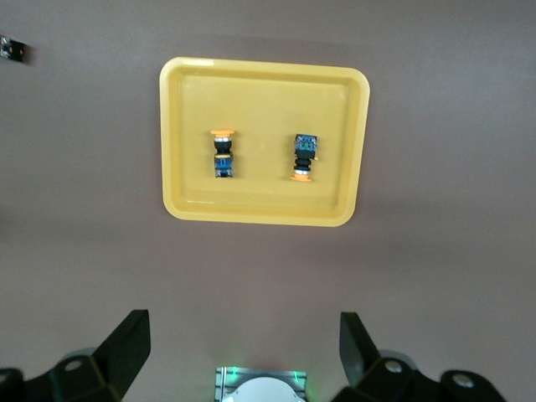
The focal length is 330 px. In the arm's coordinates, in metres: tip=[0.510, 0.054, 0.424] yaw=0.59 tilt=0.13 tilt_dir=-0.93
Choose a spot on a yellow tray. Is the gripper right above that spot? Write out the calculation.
Yellow tray: at (270, 102)
Going straight down, the gripper lands at: (260, 177)
Gap right in the picture ≈ 0.020 m
Gap up in the picture ≈ 0.127 m
Picture right, in the arm's axes = (cos(yaw), sin(yaw)) = (cos(0.59), sin(0.59)) = (0.831, 0.556)
Picture up, in the arm's axes = (-sin(yaw), cos(yaw)) = (-0.556, 0.831)
Move = gap right · picture right + gap up · picture up = 0.020 · (0.831, 0.556) + 0.127 · (-0.556, 0.831) = (-0.054, 0.117) m
New position = tip + move = (0.510, 0.054) + (-0.054, 0.117) = (0.456, 0.171) m
Distance to move = √((-0.054)² + 0.117²) = 0.129 m
Lined up (within 0.02 m)? 0.129 ≥ 0.02, so no
